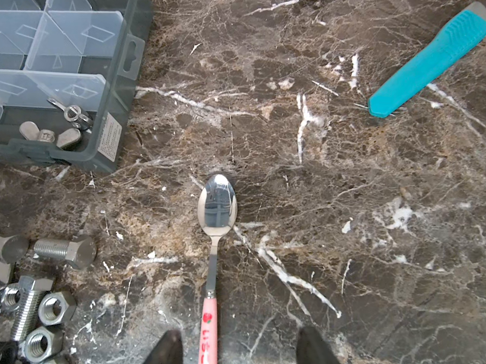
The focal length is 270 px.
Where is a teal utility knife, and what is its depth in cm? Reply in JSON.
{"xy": [431, 60], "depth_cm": 25.4}
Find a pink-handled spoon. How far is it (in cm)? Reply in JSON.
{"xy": [215, 210], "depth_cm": 22.3}
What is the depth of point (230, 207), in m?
0.228
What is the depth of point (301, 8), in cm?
29.9
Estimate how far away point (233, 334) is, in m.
0.216
